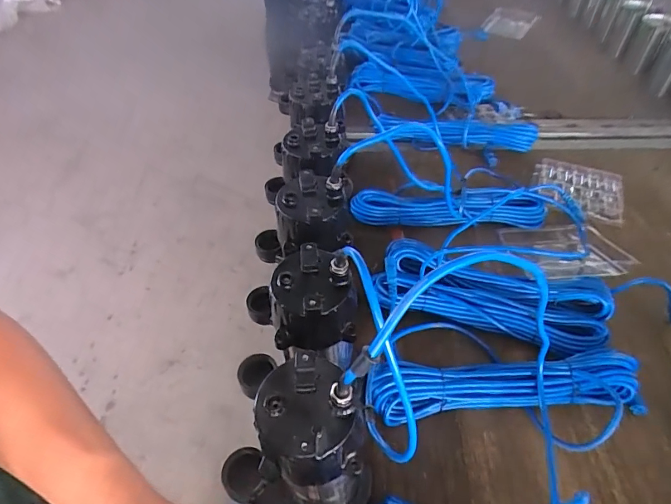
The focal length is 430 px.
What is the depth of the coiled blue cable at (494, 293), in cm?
65.9
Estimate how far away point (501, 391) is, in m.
0.527
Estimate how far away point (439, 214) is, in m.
0.754
